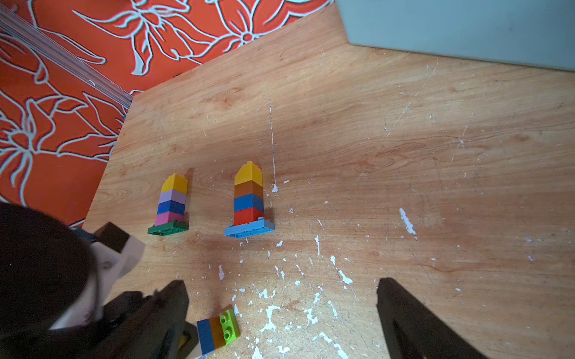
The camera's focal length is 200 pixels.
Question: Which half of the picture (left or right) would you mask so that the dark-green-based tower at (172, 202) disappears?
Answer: Left

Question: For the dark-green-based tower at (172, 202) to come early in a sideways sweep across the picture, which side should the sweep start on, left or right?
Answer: Left

